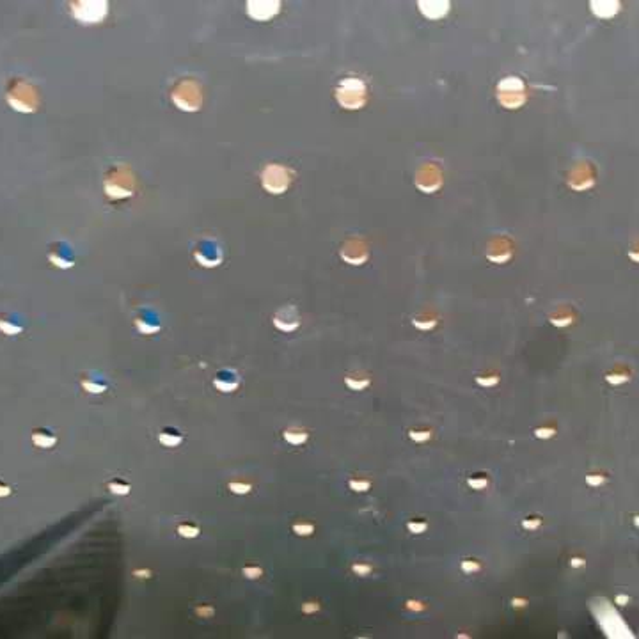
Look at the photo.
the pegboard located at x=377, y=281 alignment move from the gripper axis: 0.001 m to the left / 0.035 m up
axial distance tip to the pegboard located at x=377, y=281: 0.026 m
